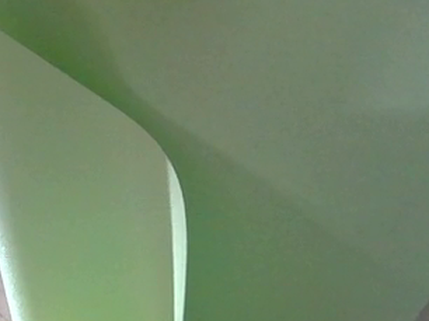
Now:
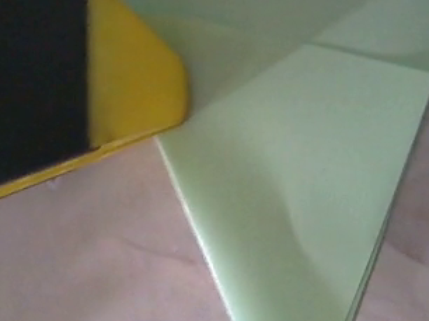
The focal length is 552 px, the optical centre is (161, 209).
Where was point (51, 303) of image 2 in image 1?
out of view
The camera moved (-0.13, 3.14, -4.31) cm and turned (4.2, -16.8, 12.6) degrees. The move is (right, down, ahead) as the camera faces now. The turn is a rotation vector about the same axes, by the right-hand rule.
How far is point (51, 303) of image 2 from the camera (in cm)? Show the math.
In image 1: out of view, so can't triangulate
Estimated depth ~ 18.8 cm
